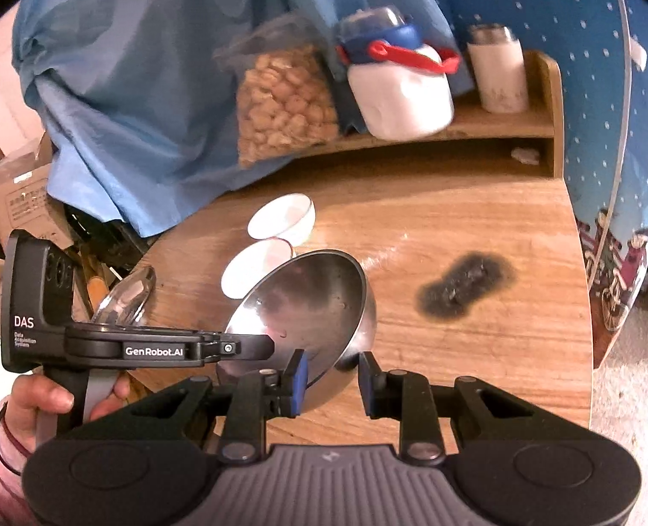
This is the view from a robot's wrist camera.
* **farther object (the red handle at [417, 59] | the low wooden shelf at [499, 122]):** low wooden shelf
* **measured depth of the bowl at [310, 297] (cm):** 21.3
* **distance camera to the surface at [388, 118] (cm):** 32.3
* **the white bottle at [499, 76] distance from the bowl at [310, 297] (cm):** 32.4
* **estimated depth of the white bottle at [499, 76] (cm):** 27.6
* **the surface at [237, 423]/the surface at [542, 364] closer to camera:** surface at [237, 423]
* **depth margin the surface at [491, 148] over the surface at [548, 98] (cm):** 13.0
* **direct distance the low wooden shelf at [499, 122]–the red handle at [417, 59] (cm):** 12.3
